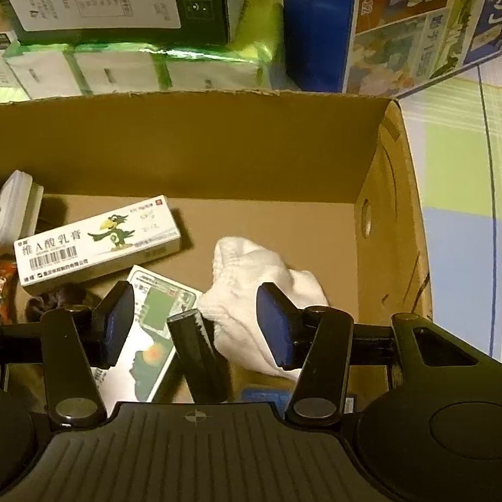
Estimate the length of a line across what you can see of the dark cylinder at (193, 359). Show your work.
Real size ≈ 2.6 cm
Edges: (180, 365), (217, 351)
Size in the image = √((217 - 180)² + (365 - 351)²) = 40 px
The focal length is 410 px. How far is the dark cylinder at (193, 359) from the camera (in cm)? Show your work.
Depth = focal length · real size / size in the image = 410 · 2.6 / 40 = 26.6 cm
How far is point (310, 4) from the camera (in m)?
0.292
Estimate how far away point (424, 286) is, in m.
0.159
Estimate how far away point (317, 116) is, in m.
0.233
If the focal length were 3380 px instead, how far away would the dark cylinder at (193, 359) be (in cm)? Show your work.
Depth = focal length · real size / size in the image = 3380 · 2.6 / 40 = 219.7 cm
